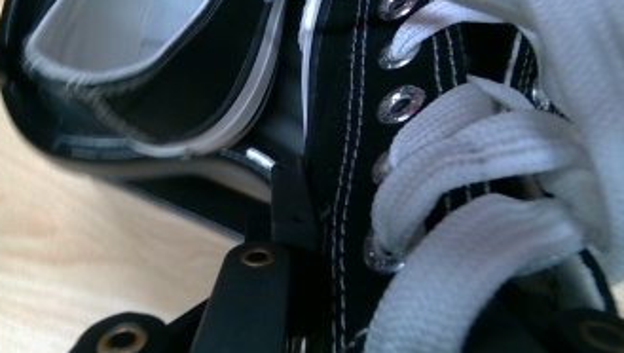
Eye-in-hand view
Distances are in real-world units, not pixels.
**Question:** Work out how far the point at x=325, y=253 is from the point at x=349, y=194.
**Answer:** 0.5 in

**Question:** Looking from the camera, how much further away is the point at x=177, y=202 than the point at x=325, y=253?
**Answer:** 7.4 in

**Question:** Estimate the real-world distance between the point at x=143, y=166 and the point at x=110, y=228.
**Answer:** 4.5 in

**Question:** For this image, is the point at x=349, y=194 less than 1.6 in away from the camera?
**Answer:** no

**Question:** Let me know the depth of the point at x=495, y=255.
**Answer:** 2.4 in

